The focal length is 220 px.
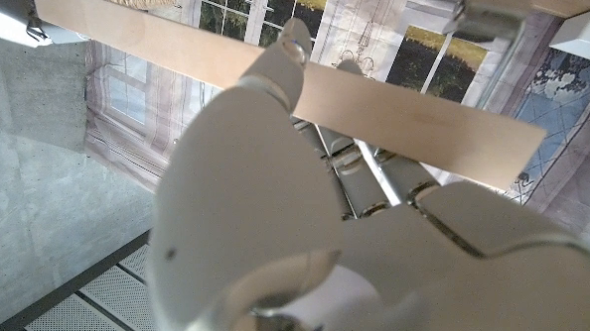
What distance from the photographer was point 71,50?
0.825m

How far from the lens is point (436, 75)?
1.589 feet

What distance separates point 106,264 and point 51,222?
1.403 ft

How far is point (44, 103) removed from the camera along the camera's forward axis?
2.655 ft

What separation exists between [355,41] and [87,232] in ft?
4.816

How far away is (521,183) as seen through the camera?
0.482m

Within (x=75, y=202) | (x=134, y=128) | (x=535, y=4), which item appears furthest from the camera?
(x=75, y=202)

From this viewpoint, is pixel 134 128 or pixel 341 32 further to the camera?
pixel 134 128

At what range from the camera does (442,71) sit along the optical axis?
0.480m

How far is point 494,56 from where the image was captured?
0.451 m

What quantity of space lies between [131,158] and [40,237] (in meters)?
0.542

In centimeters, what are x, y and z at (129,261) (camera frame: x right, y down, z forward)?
(-99.3, 52.9, 133.6)

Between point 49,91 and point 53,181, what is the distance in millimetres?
343

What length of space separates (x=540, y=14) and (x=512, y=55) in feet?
0.246

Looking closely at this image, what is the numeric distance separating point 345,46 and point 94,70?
3.005 ft

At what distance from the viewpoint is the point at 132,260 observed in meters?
1.342

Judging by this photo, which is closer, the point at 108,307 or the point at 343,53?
the point at 343,53

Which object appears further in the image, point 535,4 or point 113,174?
point 113,174

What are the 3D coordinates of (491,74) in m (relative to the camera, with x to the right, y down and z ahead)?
(0.411, -0.175, 0.458)

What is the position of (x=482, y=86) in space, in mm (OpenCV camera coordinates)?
(399, -155, 466)

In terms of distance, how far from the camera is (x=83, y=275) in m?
1.186

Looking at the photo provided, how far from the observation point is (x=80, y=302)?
1093 mm

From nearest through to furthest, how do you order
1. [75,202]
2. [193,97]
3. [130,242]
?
[193,97]
[75,202]
[130,242]
